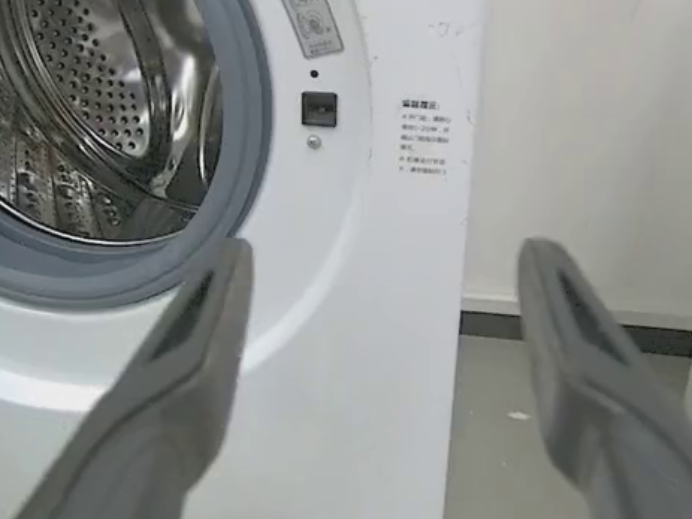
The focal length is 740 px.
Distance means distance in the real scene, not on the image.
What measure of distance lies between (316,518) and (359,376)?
146 millimetres

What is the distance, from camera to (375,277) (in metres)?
0.487

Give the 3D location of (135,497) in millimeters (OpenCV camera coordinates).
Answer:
(-21, 24, 77)

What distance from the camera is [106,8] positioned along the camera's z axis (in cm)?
84.2

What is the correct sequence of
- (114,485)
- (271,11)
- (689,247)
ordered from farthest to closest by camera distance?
(689,247) → (271,11) → (114,485)

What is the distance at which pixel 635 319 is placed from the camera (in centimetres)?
101.8

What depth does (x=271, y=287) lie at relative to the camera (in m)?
0.523

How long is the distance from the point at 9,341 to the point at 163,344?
0.554m

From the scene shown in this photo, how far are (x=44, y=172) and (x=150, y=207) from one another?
13.4cm

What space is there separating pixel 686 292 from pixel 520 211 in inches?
10.00

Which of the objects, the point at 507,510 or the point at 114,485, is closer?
the point at 114,485

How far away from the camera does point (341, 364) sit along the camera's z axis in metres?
0.524

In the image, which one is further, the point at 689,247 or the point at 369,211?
the point at 689,247

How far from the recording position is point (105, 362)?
58.2 cm

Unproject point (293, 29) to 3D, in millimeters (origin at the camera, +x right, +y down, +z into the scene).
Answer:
(-31, -139, 440)

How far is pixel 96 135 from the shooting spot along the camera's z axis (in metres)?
0.915

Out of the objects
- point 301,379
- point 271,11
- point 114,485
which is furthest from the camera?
point 301,379

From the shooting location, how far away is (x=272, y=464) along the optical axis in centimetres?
57.7

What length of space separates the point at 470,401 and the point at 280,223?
21.65 inches

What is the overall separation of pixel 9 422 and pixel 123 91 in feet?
1.415

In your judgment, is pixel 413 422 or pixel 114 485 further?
pixel 413 422

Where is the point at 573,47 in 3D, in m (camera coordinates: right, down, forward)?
(0.279, -0.260, 0.880)

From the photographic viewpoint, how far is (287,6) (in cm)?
43.5
